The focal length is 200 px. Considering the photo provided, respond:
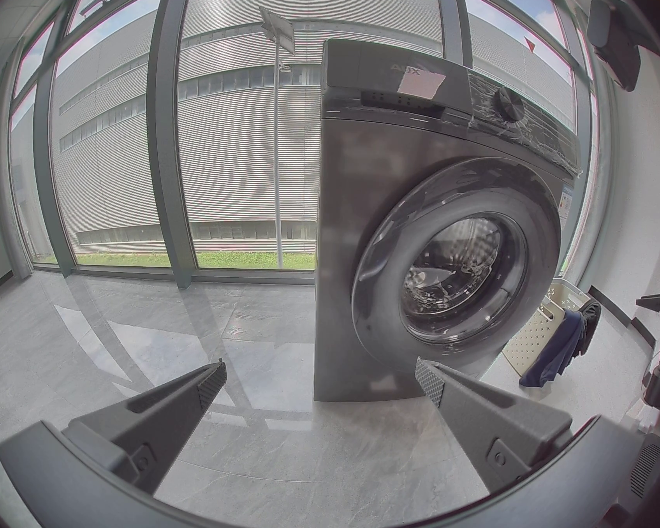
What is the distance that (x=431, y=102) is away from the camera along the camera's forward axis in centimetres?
21.1

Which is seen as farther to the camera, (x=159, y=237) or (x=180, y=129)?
(x=159, y=237)

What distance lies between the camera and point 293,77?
0.724 m

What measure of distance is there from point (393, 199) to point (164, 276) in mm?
1414

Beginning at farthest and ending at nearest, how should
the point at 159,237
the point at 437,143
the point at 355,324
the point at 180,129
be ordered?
the point at 159,237 > the point at 180,129 > the point at 355,324 > the point at 437,143

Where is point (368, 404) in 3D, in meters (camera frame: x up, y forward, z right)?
(-0.446, 0.565, 0.128)

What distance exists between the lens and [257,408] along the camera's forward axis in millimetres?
521

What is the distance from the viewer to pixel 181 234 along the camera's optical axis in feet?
3.177

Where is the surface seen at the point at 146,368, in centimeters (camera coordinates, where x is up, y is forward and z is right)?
(-40.9, 54.8, -70.0)

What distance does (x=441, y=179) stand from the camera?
246mm

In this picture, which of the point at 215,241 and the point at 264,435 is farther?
the point at 215,241

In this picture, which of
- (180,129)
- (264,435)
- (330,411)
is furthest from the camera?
(180,129)

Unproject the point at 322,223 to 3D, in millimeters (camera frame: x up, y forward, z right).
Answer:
(61, 302, -10)

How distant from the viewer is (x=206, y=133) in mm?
808

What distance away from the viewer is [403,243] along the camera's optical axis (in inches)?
11.49

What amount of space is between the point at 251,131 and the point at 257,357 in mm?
1017

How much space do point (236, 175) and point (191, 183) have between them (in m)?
0.271

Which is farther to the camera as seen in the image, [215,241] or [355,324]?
[215,241]

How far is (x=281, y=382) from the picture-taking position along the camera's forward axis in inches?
24.33

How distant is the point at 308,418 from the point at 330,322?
0.374 meters

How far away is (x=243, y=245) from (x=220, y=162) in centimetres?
47.4

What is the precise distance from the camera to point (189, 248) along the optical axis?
1.055 m

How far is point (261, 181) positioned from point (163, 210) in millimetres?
539
